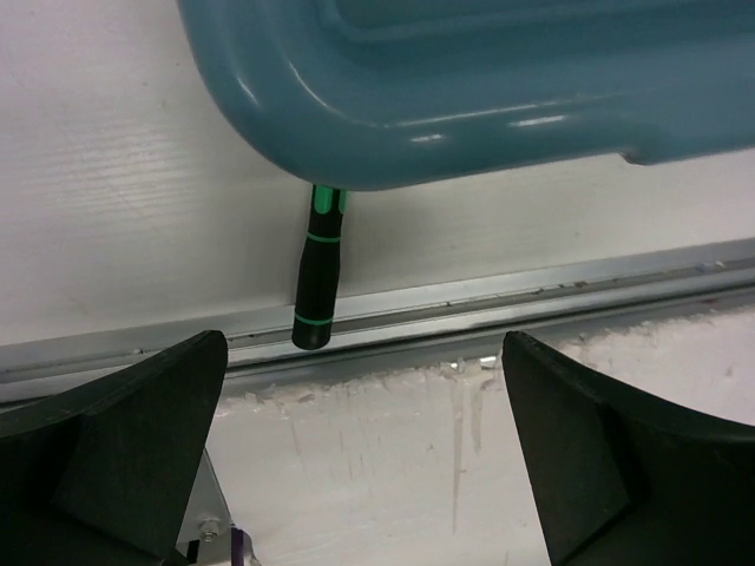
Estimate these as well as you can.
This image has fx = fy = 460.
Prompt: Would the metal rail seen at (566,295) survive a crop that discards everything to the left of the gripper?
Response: Yes

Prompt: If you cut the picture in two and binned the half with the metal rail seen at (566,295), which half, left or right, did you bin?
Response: Right

